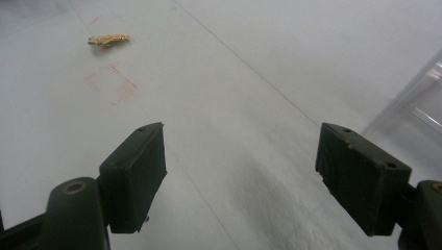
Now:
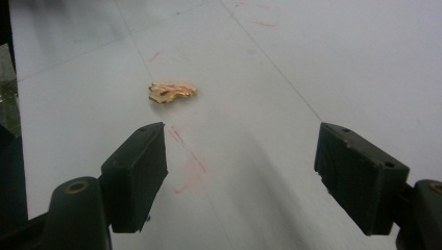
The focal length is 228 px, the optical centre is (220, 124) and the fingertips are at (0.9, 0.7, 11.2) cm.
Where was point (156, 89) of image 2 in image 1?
[95, 38]
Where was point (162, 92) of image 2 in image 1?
[99, 39]
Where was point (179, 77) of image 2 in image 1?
[114, 31]
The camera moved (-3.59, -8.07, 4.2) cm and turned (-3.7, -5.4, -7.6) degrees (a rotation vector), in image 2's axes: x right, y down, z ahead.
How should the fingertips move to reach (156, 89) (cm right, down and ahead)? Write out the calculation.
In image 1: (95, 38)
Lens distortion: small
With the camera's turn undone = (95, 38) rotated by (3.7, 5.4, 7.6) degrees = (132, 11)
Disparity in y = 11 - 89 = -78 px
Pixels from centre = 11 - 124 = -113 px
Depth = (focal length × move down - pixels from centre × move ahead) / disparity = (228 × (-8.07) - (-113) × 4.2) / (-78) = (-1839.96 - (-474.6)) / (-78) = -1365.36 / (-78) = 17.5 cm
Right of the camera = (x - centre x) × depth / focal length = (156 - 220) × 17.5 / 228 = -4.9 cm
Down from the camera = (y - centre y) × depth / focal length = (89 - 124) × 17.5 / 228 = -2.7 cm
From the fingertips = (right, down, depth) - fingertips = (-4.9, -2.7, 17.5) - (0.9, 0.7, 11.2) = (-5.8, -3.4, 6.3) cm
Between the fingers? no
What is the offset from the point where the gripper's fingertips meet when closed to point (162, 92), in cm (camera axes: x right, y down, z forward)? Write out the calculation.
In image 1: (99, 39)
Lens distortion: small
With the camera's turn undone = (99, 39) rotated by (3.7, 5.4, 7.6) degrees = (135, 12)
Disparity in y = 12 - 92 = -80 px
Pixels from centre = 12 - 124 = -112 px
Depth = (focal length × move down - pixels from centre × move ahead) / disparity = (228 × (-8.07) - (-112) × 4.2) / (-80) = (-1839.96 - (-470.4)) / (-80) = -1369.56 / (-80) = 17.1 cm
Right of the camera = (x - centre x) × depth / focal length = (162 - 220) × 17.1 / 228 = -4.4 cm
Down from the camera = (y - centre y) × depth / focal length = (92 - 124) × 17.1 / 228 = -2.4 cm
From the fingertips = (right, down, depth) - fingertips = (-4.4, -2.4, 17.1) - (0.9, 0.7, 11.2) = (-5.3, -3.1, 5.9) cm
Between the fingers? no
